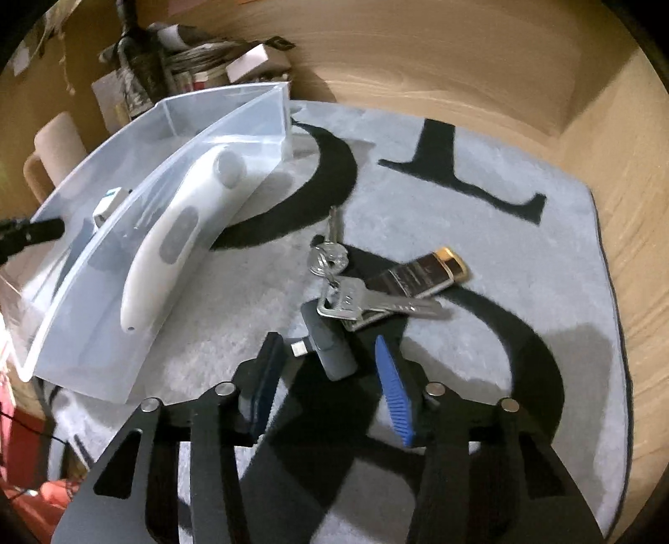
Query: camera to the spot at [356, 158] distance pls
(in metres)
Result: Approx. 0.222m
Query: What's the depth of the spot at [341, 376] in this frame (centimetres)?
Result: Approx. 11.3cm
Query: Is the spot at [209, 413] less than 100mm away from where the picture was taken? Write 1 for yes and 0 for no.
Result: 1
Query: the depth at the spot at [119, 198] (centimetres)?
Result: Approx. 15.0cm
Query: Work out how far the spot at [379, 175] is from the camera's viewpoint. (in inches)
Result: Approx. 8.1in
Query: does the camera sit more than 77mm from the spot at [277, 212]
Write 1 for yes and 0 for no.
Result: 1
